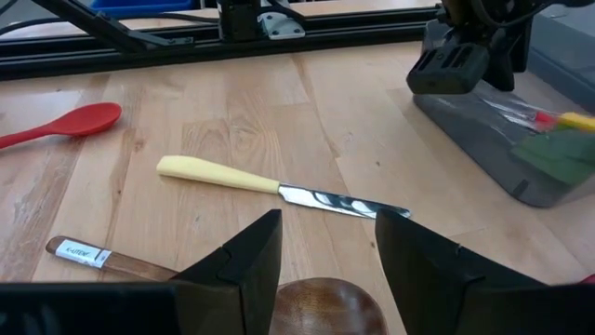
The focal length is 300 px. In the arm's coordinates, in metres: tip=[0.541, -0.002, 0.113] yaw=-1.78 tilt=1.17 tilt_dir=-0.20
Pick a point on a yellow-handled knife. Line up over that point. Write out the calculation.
Yellow-handled knife: pixel (270, 186)
Where the gripper would land: (322, 314)
Gap right in the image: about -0.038 m
Gap up in the image: about 0.105 m
Image right, in the arm's axes = (cos(yaw), sin(yaw)) = (cos(-1.78), sin(-1.78)) = (-0.208, -0.978)
Image up, in the arm's axes = (-sin(yaw), cos(yaw)) = (0.978, -0.208)
Move = gap right * image right + gap up * image up = -0.038 * (-0.208, -0.978) + 0.105 * (0.978, -0.208) = (0.111, 0.015) m
Goal = tip + move = (0.541, -0.002) + (0.111, 0.015) = (0.652, 0.013) m
Length of the move = sqrt(0.111^2 + 0.015^2) = 0.112 m
Lined up to begin with (within 0.02 m)? 0.112 >= 0.02, so no
